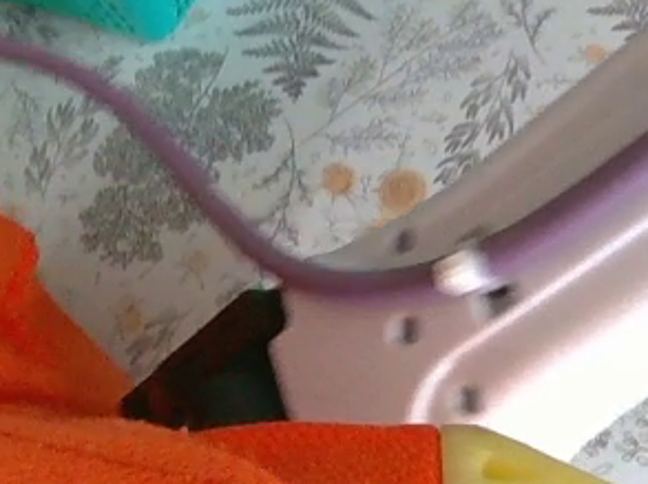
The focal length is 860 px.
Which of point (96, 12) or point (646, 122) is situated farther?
point (96, 12)

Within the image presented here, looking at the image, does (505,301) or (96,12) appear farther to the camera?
(96,12)

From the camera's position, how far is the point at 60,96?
560mm

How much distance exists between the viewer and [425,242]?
169 mm

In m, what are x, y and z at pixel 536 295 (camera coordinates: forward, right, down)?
(0.149, 0.037, 0.009)

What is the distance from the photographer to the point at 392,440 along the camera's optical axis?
8.8 centimetres

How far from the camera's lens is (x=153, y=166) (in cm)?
52.9

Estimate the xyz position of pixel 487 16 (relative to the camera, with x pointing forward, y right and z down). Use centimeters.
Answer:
(55.5, 10.9, -15.0)

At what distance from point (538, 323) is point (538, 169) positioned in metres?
0.027

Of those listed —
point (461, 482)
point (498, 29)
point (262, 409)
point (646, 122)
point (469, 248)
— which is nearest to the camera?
point (461, 482)

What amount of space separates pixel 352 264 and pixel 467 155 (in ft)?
1.112

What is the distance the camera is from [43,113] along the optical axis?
0.555m

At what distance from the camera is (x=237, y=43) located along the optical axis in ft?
1.856

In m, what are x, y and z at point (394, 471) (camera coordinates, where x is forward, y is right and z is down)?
(0.082, 0.007, 0.021)

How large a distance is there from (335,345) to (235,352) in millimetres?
33

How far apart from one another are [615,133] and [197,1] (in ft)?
1.606

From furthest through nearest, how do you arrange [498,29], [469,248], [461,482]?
[498,29], [469,248], [461,482]

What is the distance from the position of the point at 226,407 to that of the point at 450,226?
0.243 feet

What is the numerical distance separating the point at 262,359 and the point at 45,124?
399 mm

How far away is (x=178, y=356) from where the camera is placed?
0.224m

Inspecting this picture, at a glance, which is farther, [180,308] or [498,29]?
[498,29]

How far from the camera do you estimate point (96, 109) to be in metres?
0.553

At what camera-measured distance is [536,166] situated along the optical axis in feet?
0.496
